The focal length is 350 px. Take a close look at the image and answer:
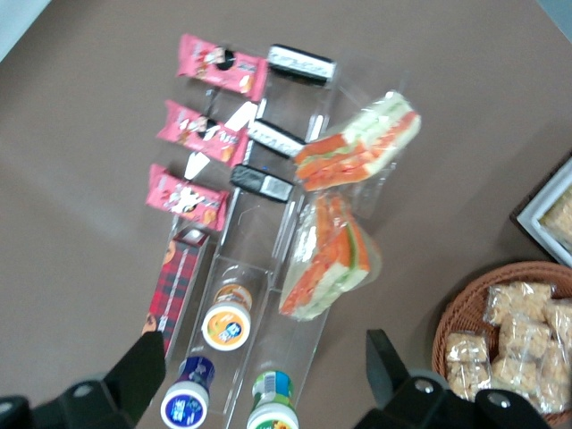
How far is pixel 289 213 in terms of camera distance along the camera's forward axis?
549mm

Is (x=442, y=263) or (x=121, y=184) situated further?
(x=442, y=263)

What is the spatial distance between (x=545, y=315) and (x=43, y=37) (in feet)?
2.878

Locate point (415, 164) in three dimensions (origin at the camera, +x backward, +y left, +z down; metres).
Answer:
(-0.551, -0.201, -0.080)

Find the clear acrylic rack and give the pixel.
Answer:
[267,267]

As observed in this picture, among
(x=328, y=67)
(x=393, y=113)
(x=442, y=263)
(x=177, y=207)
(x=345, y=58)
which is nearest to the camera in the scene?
(x=393, y=113)

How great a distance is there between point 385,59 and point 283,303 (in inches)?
15.61

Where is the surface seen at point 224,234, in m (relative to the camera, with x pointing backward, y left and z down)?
(-0.544, 0.103, 0.031)

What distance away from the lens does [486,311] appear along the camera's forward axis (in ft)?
1.820

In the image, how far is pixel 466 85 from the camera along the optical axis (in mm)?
536

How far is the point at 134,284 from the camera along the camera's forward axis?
0.561 metres

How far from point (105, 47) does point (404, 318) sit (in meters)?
0.641

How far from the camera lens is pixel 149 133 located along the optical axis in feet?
1.735

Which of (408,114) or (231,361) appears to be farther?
(231,361)

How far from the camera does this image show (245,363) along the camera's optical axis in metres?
0.576

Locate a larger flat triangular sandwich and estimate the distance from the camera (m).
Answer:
(326, 260), 0.314 m

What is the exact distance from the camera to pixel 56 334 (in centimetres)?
56.9

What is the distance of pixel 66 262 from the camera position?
21.75 inches

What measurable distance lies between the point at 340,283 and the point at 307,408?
0.392 metres
